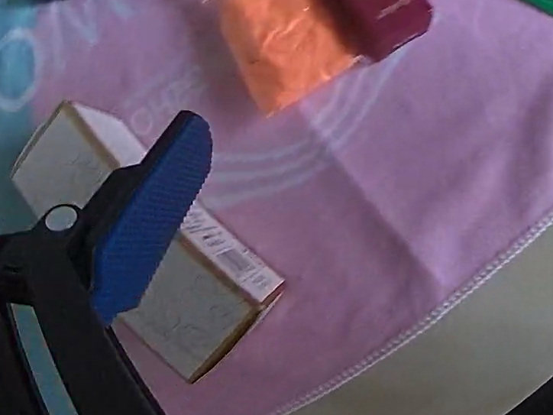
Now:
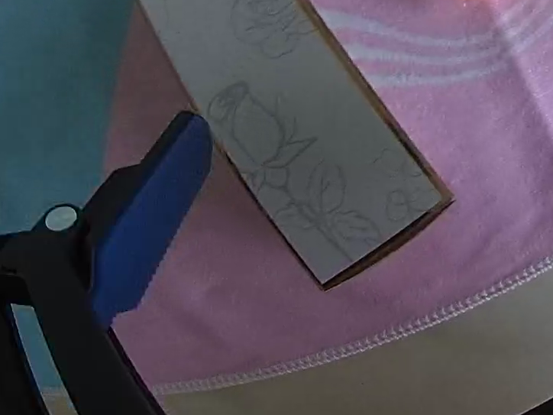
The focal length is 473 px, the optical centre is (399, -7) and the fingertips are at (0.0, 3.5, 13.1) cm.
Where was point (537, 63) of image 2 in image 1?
[357, 154]
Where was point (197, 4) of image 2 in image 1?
[49, 181]
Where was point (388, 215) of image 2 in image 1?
[214, 325]
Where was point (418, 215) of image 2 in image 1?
[238, 323]
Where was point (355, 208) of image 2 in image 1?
[190, 322]
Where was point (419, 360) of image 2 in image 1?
out of view
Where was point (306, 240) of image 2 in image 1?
[166, 349]
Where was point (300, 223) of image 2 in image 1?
[157, 337]
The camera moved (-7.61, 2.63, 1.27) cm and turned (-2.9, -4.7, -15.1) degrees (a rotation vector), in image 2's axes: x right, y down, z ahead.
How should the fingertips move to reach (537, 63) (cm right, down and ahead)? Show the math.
Same point in image 1: (357, 154)
Lens distortion: small
With the camera's turn undone = (357, 154) rotated by (2.9, 4.7, 15.1) degrees = (359, 116)
Parallax in x = 359 - 537 = -178 px
Pixels from centre = 359 - 399 = -40 px
Depth = (focal length × move right - pixels from centre × move ahead) / parallax = (473 × (-7.61) - (-40) × 1.27) / (-178) = (-3599.53 - (-50.8)) / (-178) = -3548.73 / (-178) = 19.9 cm
Right of the camera ≈ 6.0 cm
Down from the camera ≈ 3.0 cm
Offset = (right, down, depth) - fingertips = (6.0, 3.0, 19.9) - (0.0, 3.5, 13.1) = (6.0, -0.5, 6.8) cm
Between the fingers? no
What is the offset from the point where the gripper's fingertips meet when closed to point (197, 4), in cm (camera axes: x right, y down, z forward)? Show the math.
Same point in image 1: (49, 181)
Lens distortion: too large to triangulate
Depth ≈ 13.8 cm
Right of the camera ≈ -6.3 cm
Down from the camera ≈ 0.3 cm
Offset = (right, down, depth) - fingertips = (-6.3, 0.3, 13.8) - (0.0, 3.5, 13.1) = (-6.3, -3.2, 0.7) cm
Between the fingers? no
